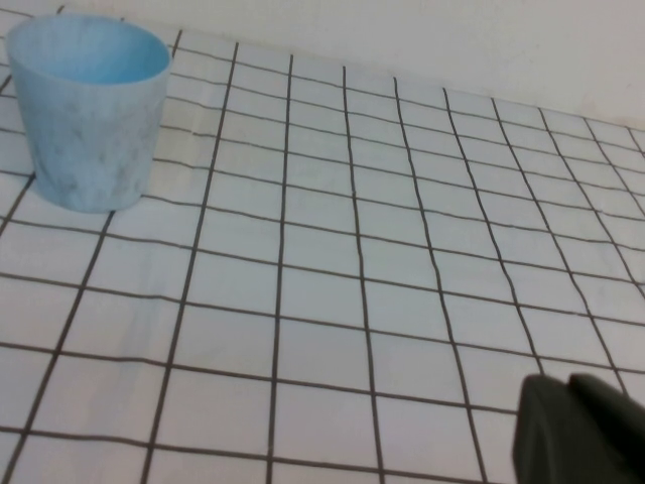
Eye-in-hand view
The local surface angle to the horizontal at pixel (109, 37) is 80 deg.
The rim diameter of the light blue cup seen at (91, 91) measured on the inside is 3 in.
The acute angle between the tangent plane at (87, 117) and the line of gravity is 7 deg.
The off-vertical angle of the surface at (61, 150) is 9 deg.
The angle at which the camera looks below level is 39 deg.
